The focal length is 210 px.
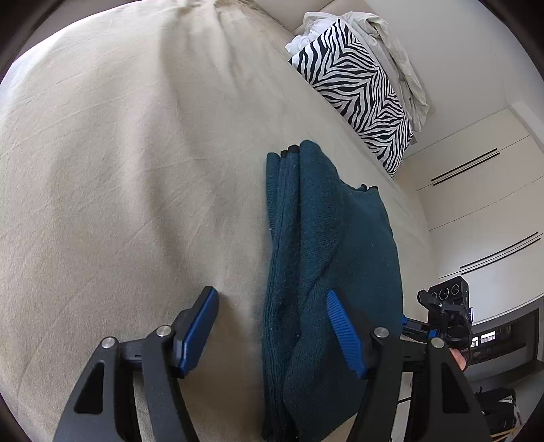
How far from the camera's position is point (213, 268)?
0.382ft

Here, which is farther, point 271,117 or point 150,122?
point 271,117

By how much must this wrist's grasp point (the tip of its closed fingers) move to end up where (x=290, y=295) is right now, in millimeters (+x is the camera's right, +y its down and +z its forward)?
(11, 3, -2)

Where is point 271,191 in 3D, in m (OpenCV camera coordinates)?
(-0.001, -0.036, 0.167)

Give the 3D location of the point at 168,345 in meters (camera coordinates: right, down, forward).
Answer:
(-0.040, 0.042, 0.065)

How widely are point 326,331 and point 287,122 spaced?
0.251m

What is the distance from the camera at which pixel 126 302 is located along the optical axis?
77mm

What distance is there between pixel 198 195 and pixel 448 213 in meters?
2.269

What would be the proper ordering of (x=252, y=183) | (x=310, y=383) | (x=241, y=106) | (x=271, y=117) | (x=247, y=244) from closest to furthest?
(x=310, y=383) < (x=247, y=244) < (x=252, y=183) < (x=241, y=106) < (x=271, y=117)

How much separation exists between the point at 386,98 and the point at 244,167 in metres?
0.684

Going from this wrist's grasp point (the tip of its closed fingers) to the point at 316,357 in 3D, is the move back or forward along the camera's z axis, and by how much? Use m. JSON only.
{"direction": "back", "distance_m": 0.023}

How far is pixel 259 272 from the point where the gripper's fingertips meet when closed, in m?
0.015

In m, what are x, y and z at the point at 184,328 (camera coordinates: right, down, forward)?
(-0.036, 0.038, 0.074)

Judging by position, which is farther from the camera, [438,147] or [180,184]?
[438,147]

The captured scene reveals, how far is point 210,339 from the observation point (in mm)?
99

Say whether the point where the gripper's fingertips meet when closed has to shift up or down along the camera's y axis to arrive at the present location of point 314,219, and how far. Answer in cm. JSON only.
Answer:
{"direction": "up", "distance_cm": 4.7}

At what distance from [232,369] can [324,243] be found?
0.339 ft

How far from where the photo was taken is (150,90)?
0.113 meters

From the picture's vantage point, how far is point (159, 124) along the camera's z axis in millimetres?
115

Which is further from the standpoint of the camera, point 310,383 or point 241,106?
point 241,106

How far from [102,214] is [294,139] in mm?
232

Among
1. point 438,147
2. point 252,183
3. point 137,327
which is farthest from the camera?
point 438,147

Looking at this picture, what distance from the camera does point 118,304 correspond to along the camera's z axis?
7.3cm

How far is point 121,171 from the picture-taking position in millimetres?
92

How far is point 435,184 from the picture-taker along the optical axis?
1.686 meters

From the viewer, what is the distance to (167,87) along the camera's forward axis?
0.124 meters

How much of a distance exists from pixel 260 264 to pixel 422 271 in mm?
687
